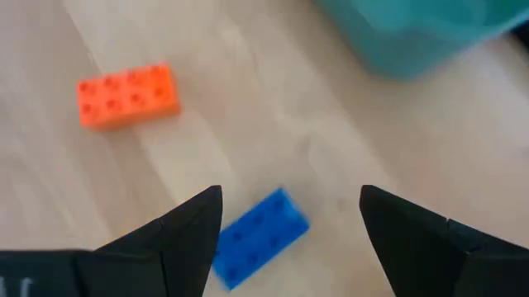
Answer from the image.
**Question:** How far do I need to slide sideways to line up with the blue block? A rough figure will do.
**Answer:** Something like 15 mm left.

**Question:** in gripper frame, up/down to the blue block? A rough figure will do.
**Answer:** Go 52 mm down.

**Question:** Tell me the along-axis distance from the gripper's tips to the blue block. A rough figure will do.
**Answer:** 38 mm forward.

